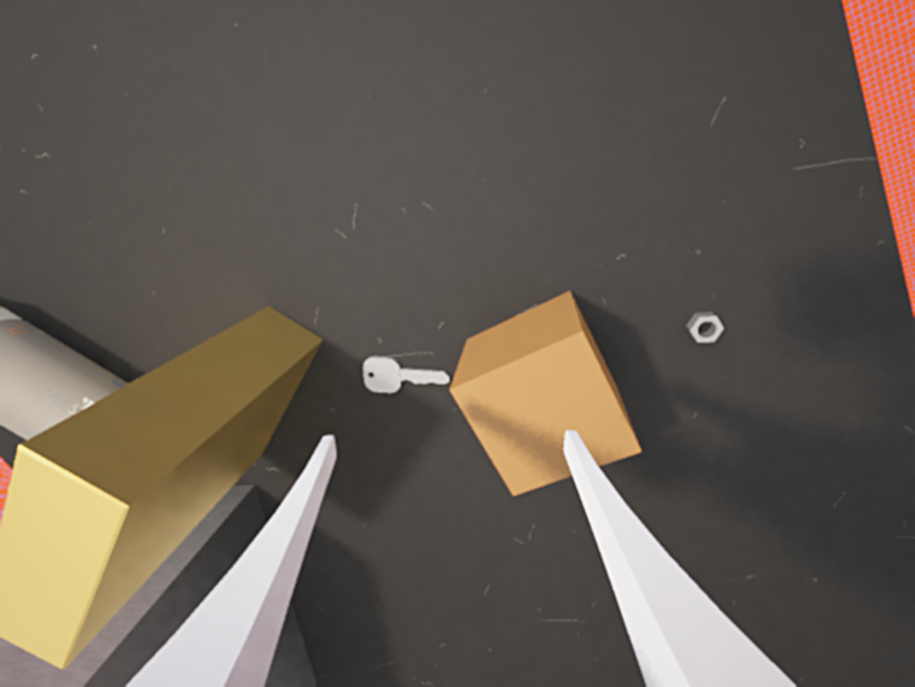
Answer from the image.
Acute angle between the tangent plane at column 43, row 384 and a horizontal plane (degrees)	55°
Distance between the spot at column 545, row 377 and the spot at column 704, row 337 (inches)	3.7 inches
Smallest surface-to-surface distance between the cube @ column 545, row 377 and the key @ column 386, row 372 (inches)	0.8 inches
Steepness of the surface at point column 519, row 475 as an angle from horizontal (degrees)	0°
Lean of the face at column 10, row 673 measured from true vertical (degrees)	0°
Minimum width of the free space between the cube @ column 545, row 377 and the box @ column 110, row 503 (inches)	3.2 inches
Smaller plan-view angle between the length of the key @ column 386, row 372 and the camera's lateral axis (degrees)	0°
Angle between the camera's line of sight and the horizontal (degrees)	67°
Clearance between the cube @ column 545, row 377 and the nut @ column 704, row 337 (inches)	1.7 inches
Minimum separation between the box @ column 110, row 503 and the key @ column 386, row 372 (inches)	1.1 inches
